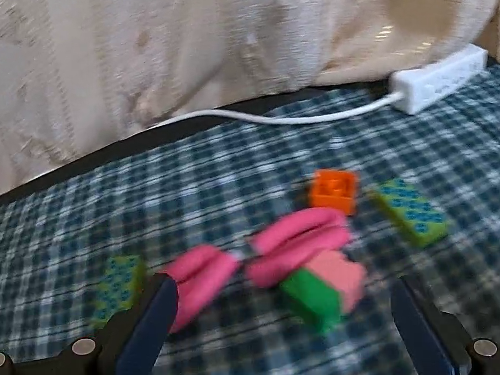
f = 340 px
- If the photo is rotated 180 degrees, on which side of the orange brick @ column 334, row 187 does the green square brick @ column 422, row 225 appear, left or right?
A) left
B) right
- A
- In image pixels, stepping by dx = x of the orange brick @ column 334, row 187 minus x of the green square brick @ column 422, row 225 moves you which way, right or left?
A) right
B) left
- B
